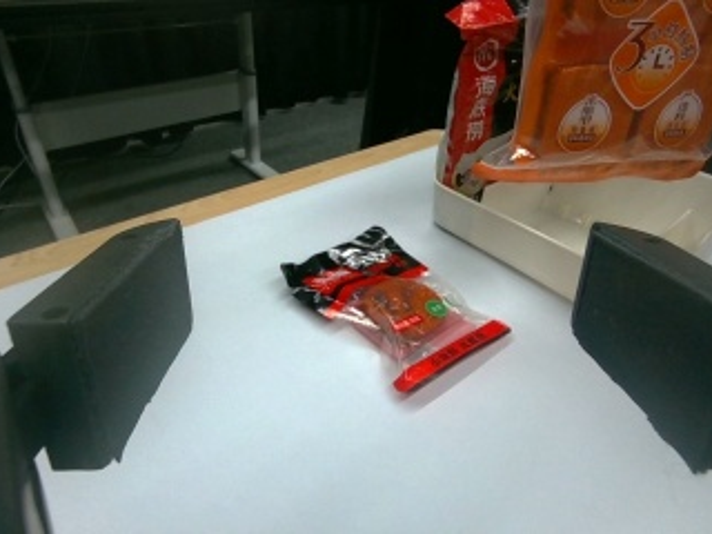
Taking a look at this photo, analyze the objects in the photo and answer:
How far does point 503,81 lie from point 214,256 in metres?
0.294

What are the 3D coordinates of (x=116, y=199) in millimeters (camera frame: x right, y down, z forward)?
(-885, -251, 1775)

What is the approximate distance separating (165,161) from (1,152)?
1.918 feet

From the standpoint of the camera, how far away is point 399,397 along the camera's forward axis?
317mm

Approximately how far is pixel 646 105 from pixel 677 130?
0.112 feet

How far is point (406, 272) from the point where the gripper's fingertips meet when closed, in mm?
306

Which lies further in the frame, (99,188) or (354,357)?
(99,188)

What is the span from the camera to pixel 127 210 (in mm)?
1715

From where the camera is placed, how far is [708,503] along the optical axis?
0.270 metres

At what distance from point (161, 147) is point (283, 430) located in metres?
2.129

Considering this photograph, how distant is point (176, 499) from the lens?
0.253 meters

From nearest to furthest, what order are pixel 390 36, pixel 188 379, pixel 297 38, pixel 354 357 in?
pixel 188 379 < pixel 354 357 < pixel 390 36 < pixel 297 38

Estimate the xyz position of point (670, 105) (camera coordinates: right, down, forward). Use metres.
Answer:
(0.202, -0.104, 0.310)

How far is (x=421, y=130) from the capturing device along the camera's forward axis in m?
1.580

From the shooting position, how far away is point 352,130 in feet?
8.077

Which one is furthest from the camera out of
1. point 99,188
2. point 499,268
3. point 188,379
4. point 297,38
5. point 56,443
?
point 297,38

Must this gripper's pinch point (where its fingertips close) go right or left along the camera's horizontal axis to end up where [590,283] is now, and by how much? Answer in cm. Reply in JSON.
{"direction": "right", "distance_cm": 4.3}

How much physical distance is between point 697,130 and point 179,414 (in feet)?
1.265

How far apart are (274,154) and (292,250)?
180.7cm

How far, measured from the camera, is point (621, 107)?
307 mm

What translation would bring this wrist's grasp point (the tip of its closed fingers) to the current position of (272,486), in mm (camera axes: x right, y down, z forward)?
(-50, 124, 155)

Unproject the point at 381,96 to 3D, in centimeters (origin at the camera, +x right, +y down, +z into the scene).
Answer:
(8.3, -55.5, 157.5)

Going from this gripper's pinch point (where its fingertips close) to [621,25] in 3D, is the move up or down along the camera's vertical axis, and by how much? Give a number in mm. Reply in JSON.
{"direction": "up", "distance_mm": 135}

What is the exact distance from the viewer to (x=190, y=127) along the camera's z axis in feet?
7.394

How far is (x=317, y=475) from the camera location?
0.270 metres

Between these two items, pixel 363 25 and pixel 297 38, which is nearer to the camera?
pixel 297 38

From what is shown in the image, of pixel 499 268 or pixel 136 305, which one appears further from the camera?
pixel 499 268
